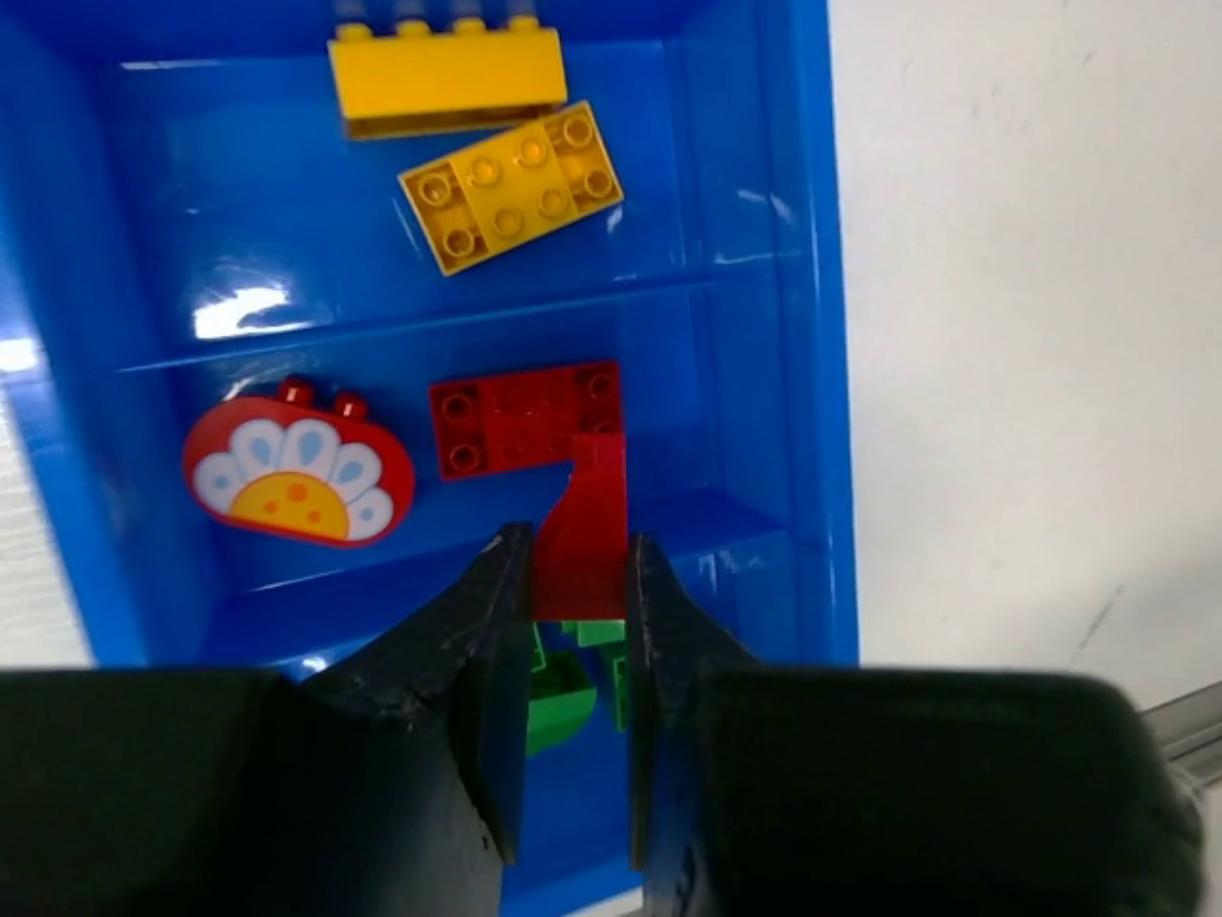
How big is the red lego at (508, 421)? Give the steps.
True size ~ 6.1 cm
Opposite edges: (435, 433), (618, 404)
Size in the image = sqrt((618 - 435)**2 + (433 - 404)**2) = 185 px
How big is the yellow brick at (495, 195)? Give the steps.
True size ~ 6.1 cm
Opposite edges: (423, 225), (605, 152)
Size in the image = sqrt((605 - 423)**2 + (225 - 152)**2) = 196 px
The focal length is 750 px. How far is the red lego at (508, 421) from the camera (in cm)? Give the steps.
Depth = focal length * true size / size in the image = 750 * 6.1 / 185 = 24.7 cm
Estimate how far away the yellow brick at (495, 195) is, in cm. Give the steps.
Depth = focal length * true size / size in the image = 750 * 6.1 / 196 = 23.3 cm
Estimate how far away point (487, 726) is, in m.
0.062
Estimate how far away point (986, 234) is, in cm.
31.9
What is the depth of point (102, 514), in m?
0.161
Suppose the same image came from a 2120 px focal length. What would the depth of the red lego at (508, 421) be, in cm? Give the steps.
Depth = focal length * true size / size in the image = 2120 * 6.1 / 185 = 69.9 cm
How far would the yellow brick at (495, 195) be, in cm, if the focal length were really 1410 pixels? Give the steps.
Depth = focal length * true size / size in the image = 1410 * 6.1 / 196 = 43.9 cm
